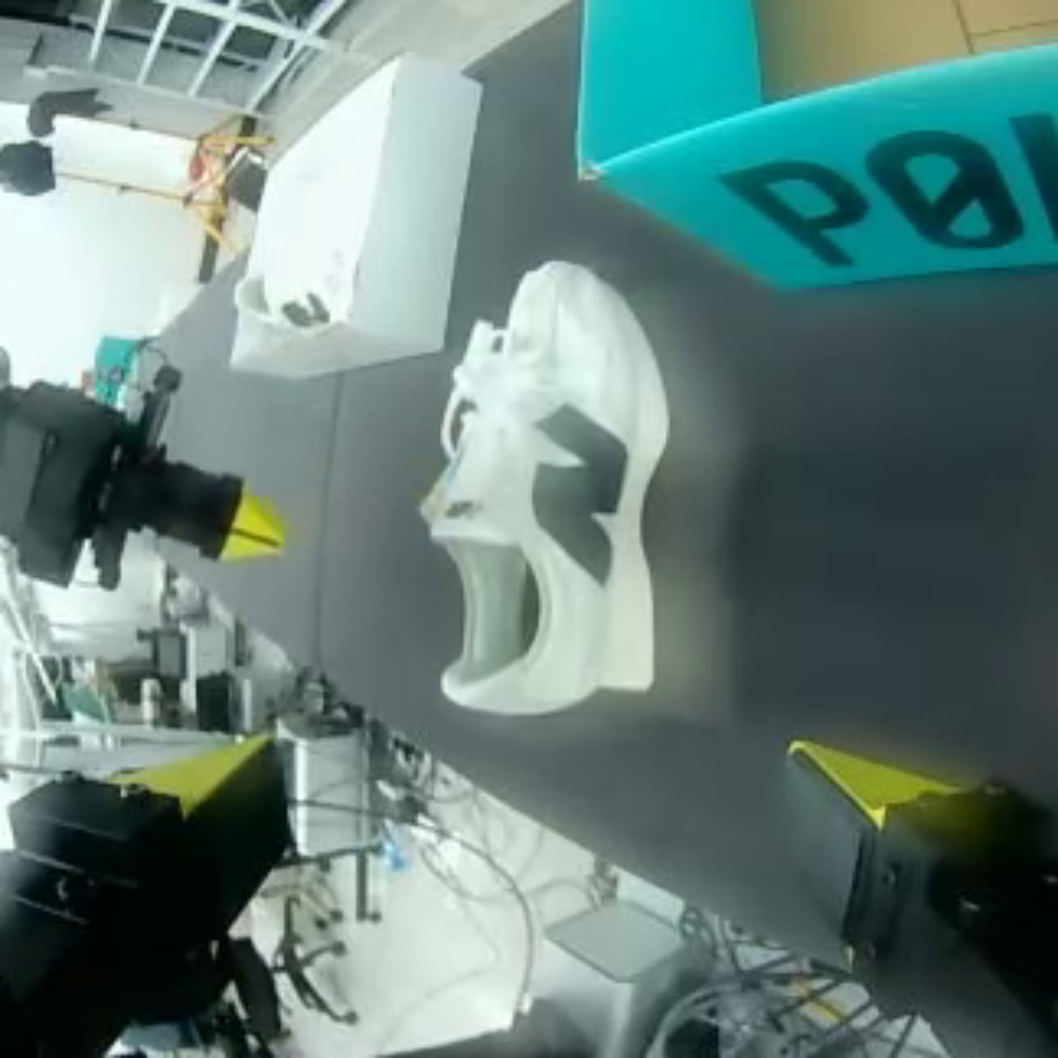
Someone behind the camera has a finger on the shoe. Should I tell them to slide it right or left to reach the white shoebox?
left
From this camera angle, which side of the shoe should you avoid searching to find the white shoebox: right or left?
right
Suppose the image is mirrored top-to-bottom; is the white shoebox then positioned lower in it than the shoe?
yes
